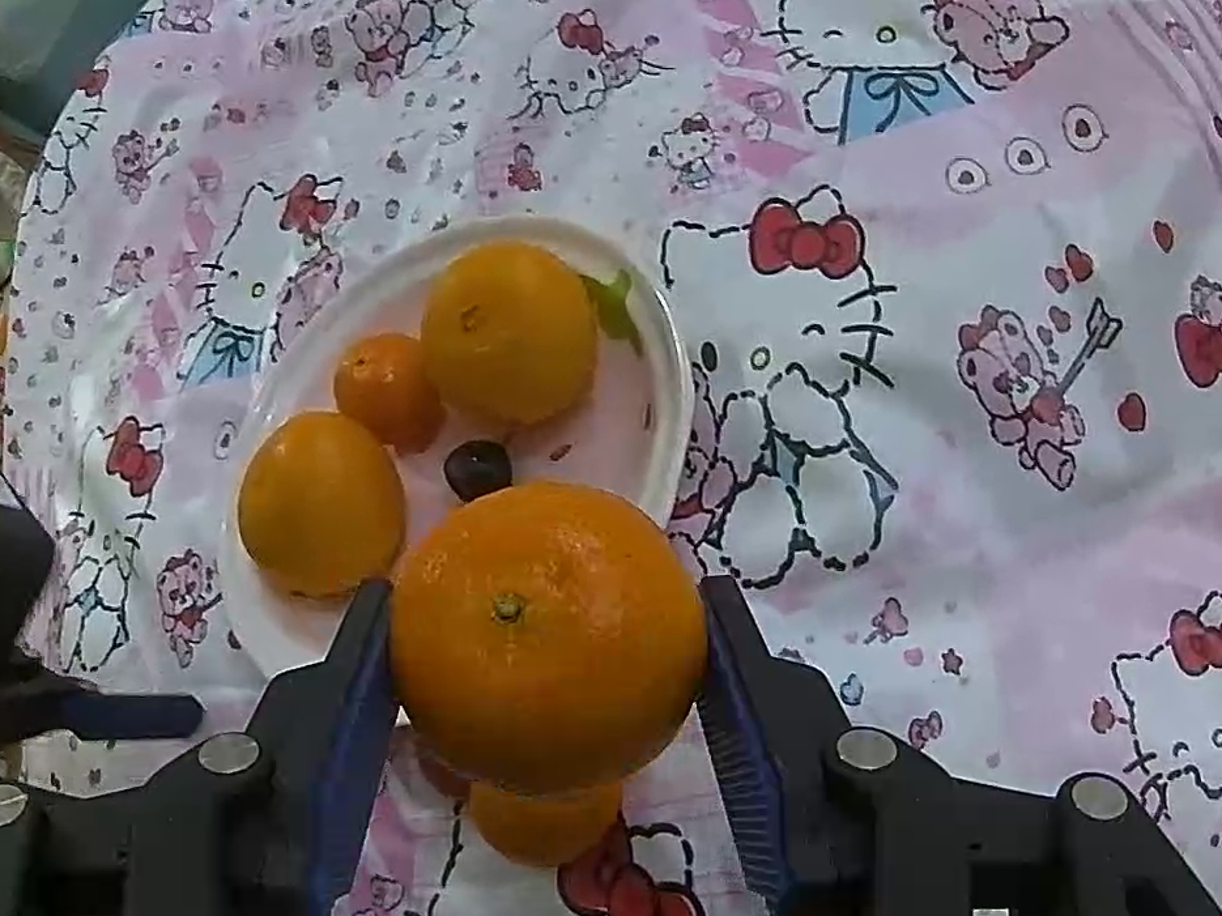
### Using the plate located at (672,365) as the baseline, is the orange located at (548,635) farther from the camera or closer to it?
closer

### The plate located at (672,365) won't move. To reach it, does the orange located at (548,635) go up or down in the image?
up

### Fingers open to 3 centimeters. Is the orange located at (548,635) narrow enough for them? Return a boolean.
false

